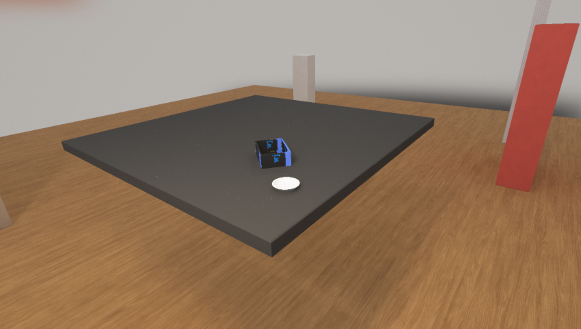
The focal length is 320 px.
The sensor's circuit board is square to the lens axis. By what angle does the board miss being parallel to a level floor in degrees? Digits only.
67
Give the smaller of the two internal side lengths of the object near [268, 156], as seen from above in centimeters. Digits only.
6.2
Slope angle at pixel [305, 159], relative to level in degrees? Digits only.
0
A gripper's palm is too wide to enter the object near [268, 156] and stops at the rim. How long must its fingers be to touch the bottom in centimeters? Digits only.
3.0
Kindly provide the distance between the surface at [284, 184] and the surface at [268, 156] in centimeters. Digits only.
9.7
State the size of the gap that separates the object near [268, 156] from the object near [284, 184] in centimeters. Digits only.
7.6
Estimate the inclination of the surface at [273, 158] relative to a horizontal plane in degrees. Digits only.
90
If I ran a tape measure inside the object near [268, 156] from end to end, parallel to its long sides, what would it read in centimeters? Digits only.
9.6
